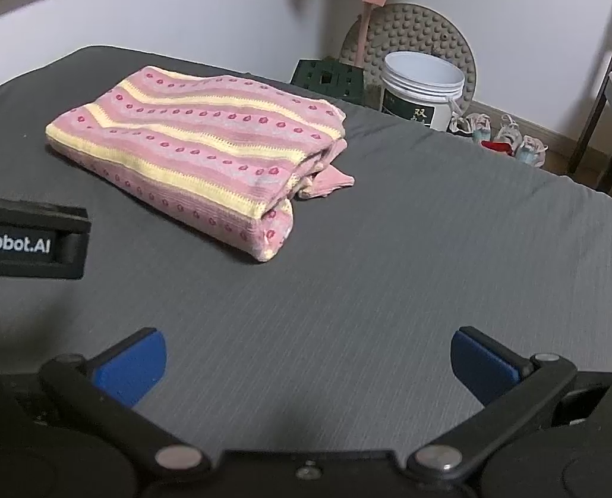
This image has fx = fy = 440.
The point at (66, 184) from the point at (166, 103), distance? Measure in cm. Number only. 12.3
How much extra distance from the camera does the point at (584, 214) have compared with the point at (204, 353)? Measure in cm. Number only. 12.4
Tell me how far into the scene the point at (66, 184) sits, measured from the camera. Measure in cm. Number only. 35.4
Based on this photo, what's the distance between the point at (359, 310) and the point at (110, 363)? Measure in cm. Number only. 21.2
What is the distance between the point at (584, 214) and the point at (204, 353), measured point to point? Measure in cm. Number only. 38.0
What's the depth of the point at (359, 310) in this frame? Measure in cm. Number only. 29.2
